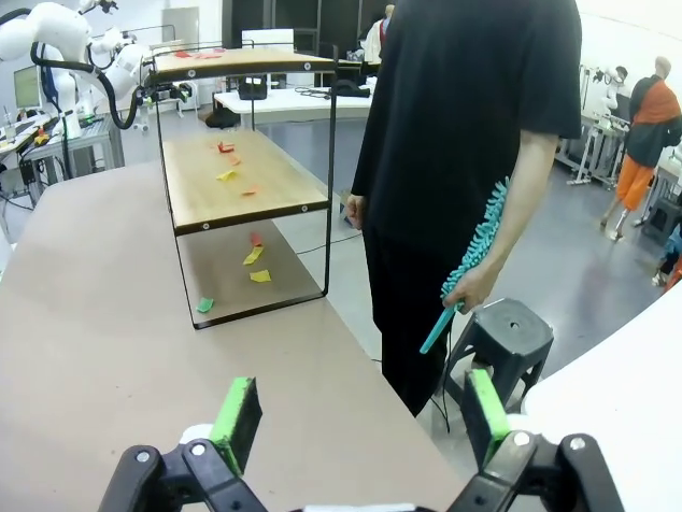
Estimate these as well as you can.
Q1. Estimate how far from the lens the fuzzy teal duster at (477, 245) is. Report lengths in metres. Digits only.
A1. 0.709

Q2. Order the spot at (13, 396) and the spot at (554, 19) by distance to the camera: which is closest?
A2. spot at (13, 396)

Q3. Which of the spot at (86, 418) and the spot at (343, 300) is at the front, depth-wise?
A3. spot at (86, 418)

Q4. Estimate the camera's range to the spot at (459, 275). Report lengths in metres. Digits only.
A4. 0.755

Q5. Looking at this photo, what's the depth of the spot at (614, 410) (metres)? Digits only.
A5. 0.417

